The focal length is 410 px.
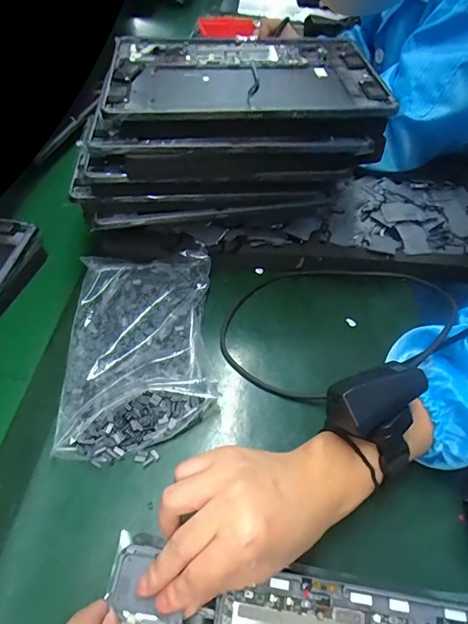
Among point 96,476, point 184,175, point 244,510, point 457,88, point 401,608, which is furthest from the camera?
point 457,88

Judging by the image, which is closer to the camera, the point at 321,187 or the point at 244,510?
the point at 244,510

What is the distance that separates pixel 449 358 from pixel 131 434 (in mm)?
272

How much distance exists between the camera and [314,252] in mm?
469

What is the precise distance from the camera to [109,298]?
429mm

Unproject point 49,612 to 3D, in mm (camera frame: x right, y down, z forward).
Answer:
(-125, 204, 276)

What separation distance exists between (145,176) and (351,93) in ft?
0.666

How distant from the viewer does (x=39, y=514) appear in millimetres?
313

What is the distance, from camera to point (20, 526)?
0.306 m

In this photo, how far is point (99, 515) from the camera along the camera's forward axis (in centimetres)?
31.9

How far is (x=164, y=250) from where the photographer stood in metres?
0.465

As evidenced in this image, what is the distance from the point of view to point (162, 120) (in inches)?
13.34

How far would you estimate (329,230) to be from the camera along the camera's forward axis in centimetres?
49.3

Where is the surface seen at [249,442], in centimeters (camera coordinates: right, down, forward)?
(1.4, 11.5, 35.8)

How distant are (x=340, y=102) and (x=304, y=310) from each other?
20.7cm

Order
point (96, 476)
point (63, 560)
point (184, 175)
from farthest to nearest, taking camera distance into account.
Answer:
point (184, 175) → point (96, 476) → point (63, 560)

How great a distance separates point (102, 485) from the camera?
331mm

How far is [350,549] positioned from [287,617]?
0.080m

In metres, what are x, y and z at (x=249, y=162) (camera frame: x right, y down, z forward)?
(0.014, -0.137, 0.373)

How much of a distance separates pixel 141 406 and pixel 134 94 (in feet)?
0.911

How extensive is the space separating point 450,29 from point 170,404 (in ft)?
1.600

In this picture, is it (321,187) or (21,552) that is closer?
(21,552)

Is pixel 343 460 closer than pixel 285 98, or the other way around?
pixel 343 460
